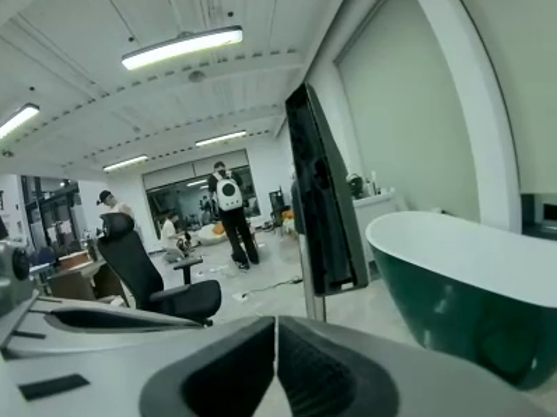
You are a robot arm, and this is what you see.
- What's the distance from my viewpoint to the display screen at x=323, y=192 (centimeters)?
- 21.0 cm
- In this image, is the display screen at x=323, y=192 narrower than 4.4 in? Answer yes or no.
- yes
